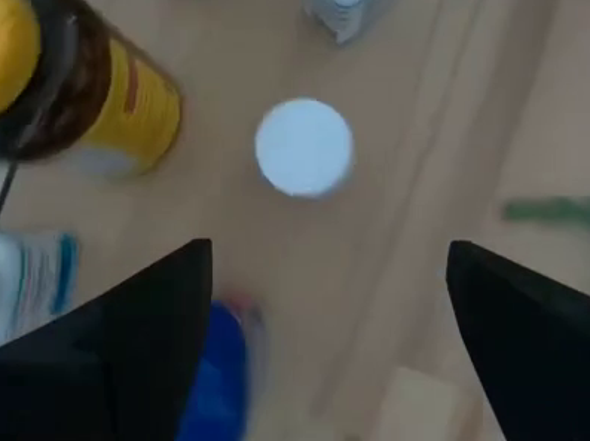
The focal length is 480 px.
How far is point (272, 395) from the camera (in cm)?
25.6
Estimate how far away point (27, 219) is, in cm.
26.6
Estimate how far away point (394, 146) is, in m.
0.302
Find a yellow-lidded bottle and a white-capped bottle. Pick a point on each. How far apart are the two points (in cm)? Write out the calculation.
Yellow-lidded bottle: pixel (12, 60), depth ≈ 13.6 cm
White-capped bottle: pixel (303, 146), depth ≈ 18.6 cm
Difference across the image ≈ 8.6 cm
Depth difference = 18.6 - 13.6 = 5.0 cm
Total distance = √(difference across the image² + depth difference²) = √(8.6² + 5.0²) = 9.9 cm
